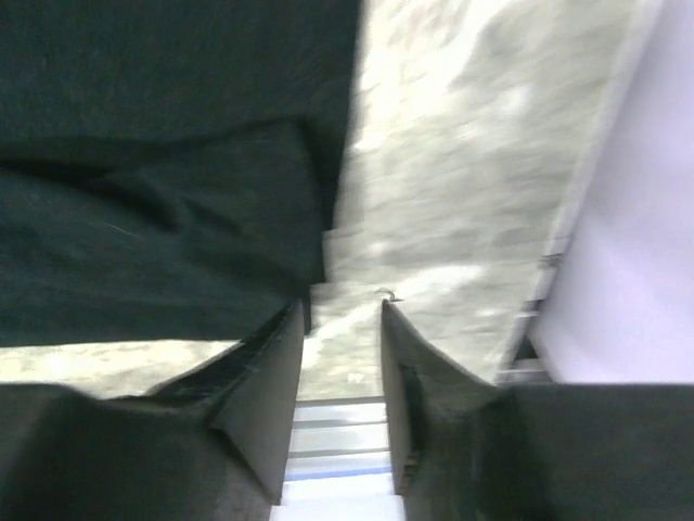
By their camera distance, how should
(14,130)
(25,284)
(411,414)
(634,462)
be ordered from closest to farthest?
1. (634,462)
2. (411,414)
3. (14,130)
4. (25,284)

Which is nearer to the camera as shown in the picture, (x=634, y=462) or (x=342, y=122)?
(x=634, y=462)

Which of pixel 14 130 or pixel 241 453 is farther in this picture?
pixel 14 130

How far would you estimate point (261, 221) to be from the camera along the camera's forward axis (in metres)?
0.160

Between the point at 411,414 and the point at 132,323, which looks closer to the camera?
the point at 411,414

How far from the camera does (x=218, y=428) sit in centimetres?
6.6

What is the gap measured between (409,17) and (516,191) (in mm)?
78

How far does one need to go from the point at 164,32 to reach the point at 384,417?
0.211 metres

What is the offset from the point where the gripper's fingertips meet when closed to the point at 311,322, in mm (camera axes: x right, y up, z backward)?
(-15, -11, -46)

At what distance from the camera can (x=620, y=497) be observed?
29 millimetres

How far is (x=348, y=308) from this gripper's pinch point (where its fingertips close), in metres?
0.044

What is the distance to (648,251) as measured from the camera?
0.173 metres

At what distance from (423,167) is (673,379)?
0.131 m

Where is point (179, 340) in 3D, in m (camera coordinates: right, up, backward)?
(-0.080, -0.037, -0.191)

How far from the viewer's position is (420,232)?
6.87 inches

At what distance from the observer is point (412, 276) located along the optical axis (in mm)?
187

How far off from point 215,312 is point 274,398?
0.290ft

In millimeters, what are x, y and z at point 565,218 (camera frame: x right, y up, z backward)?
(90, 17, -181)

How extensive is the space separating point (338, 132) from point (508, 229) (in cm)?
8.3

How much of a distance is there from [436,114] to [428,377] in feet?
0.321

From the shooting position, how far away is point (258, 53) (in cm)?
12.8

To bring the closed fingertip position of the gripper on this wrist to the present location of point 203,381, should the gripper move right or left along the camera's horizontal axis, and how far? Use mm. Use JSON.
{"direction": "left", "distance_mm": 24}

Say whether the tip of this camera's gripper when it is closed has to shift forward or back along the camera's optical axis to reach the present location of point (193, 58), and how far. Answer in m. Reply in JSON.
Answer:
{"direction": "back", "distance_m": 0.023}

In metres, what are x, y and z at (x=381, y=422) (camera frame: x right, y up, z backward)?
(0.015, -0.095, -0.247)

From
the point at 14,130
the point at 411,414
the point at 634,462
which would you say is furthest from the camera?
the point at 14,130

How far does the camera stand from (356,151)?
0.151m

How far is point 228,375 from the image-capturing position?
0.276 feet
